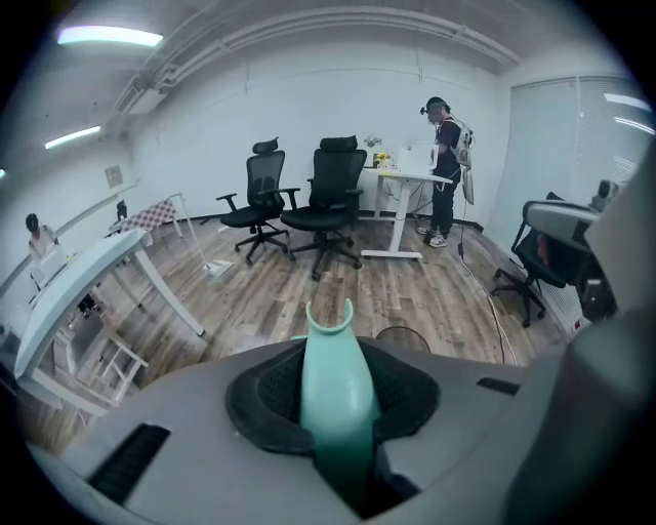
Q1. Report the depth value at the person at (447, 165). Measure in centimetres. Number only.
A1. 126

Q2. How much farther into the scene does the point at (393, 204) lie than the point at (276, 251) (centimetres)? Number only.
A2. 62

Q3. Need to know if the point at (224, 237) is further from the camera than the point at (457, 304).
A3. yes

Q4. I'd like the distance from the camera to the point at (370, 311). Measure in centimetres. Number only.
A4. 97

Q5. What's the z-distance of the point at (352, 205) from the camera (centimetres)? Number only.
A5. 115

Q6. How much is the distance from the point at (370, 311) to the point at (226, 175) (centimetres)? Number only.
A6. 314

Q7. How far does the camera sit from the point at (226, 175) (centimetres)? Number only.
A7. 227

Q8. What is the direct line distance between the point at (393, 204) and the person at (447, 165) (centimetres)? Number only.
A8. 101

